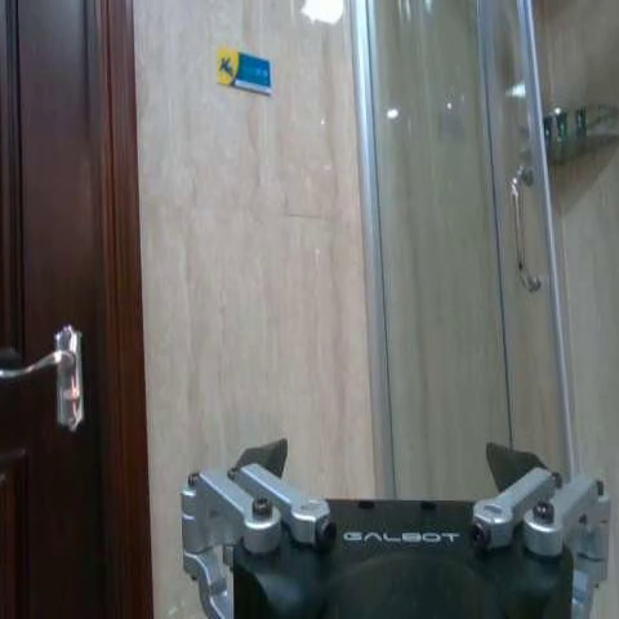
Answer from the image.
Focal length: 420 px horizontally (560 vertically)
**Question:** What distance separates the blue-yellow sticker at 245,71 from the door handle at 67,360?
**Answer:** approx. 575mm

**Question:** Need the closer of the door handle at 67,360 and the blue-yellow sticker at 245,71 to the camera.
**Answer:** the door handle

**Question:** How long is the blue-yellow sticker at 245,71, as best you can tell?
**Answer:** approx. 115mm

